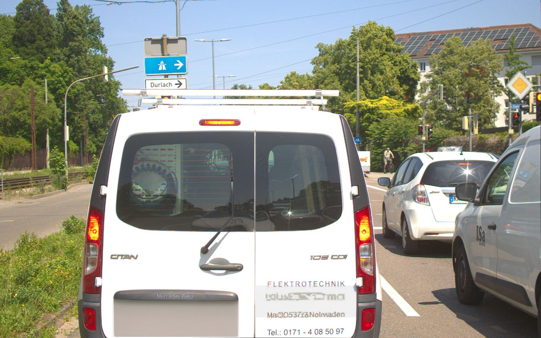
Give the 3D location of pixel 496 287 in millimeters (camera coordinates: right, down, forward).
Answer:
(1983, 1052, 8400)

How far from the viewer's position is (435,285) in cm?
1113

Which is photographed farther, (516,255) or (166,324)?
(516,255)

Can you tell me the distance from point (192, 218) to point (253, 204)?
3.02 ft

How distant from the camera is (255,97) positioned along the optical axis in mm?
5444

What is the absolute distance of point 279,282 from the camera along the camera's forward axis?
17.2ft

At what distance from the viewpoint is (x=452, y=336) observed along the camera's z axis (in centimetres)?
803

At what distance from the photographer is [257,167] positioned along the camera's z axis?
516 centimetres

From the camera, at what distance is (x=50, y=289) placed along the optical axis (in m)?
8.83

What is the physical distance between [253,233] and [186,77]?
24.4m

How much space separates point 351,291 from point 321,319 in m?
0.23

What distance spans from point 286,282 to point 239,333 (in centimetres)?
38

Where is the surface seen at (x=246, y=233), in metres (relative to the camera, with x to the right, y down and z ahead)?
(-0.12, 0.37, 5.21)

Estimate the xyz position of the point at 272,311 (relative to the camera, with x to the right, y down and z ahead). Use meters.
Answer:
(0.02, 0.78, 5.22)

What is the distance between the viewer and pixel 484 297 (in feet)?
30.7

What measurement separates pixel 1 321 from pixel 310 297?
10.4 feet

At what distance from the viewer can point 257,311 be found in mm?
5224

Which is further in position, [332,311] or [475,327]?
[475,327]

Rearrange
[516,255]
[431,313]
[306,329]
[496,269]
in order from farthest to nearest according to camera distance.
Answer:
[431,313], [496,269], [516,255], [306,329]

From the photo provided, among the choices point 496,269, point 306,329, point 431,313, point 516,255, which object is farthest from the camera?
point 431,313

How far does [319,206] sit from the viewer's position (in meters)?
6.00

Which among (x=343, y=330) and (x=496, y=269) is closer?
(x=343, y=330)

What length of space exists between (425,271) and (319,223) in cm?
719
